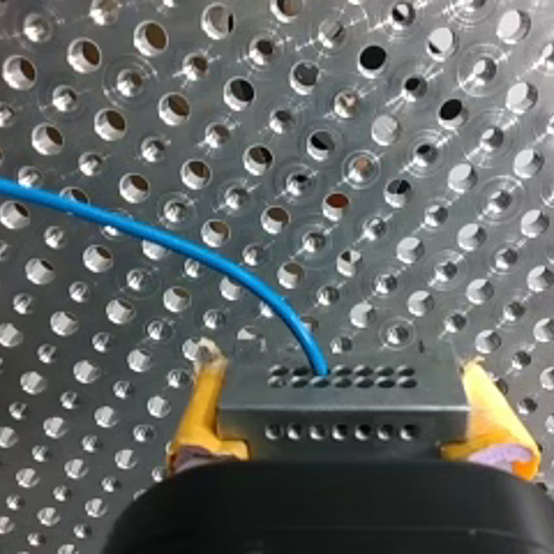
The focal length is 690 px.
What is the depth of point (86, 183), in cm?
21.7
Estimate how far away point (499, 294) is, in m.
0.234
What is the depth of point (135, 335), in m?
0.242
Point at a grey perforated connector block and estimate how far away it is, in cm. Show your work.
Location: (384, 409)
Edge pixels: (220, 403), (467, 403)
Size in the image = 467 − 220 = 247 px
True size ≈ 3.9 cm
Depth = focal length × true size ÷ size in the image = 690 × 3.9 ÷ 247 = 10.9 cm
